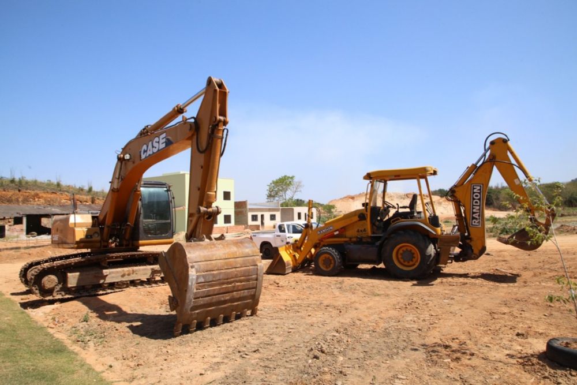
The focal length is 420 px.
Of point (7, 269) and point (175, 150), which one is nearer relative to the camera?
point (175, 150)

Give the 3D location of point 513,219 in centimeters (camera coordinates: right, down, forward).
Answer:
(279, 34, 517)

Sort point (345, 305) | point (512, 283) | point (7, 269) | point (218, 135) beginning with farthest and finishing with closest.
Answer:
point (7, 269), point (512, 283), point (345, 305), point (218, 135)

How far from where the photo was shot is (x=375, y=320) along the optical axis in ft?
21.3

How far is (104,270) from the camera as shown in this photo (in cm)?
968

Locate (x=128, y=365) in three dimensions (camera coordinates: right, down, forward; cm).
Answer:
(-199, 216, 521)

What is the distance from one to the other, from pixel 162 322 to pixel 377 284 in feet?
16.3

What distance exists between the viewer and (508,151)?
10.1 metres

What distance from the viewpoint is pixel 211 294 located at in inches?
238

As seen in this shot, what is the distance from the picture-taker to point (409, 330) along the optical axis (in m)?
5.81

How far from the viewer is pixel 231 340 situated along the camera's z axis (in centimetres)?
575

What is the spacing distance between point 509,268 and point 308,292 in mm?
5806

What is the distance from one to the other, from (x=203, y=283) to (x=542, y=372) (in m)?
4.12

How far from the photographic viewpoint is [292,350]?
5254mm

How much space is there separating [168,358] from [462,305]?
4943 millimetres

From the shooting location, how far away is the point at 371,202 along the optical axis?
11.2 metres

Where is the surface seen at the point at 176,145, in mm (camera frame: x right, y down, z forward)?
(-1975, -837, 7387)

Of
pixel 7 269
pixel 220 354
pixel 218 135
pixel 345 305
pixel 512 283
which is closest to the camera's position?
pixel 220 354

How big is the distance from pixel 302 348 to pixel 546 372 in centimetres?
263

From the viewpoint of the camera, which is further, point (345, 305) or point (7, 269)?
point (7, 269)

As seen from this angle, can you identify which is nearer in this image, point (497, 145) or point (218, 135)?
point (218, 135)

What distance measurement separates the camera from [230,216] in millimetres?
43531

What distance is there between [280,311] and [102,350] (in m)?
2.85
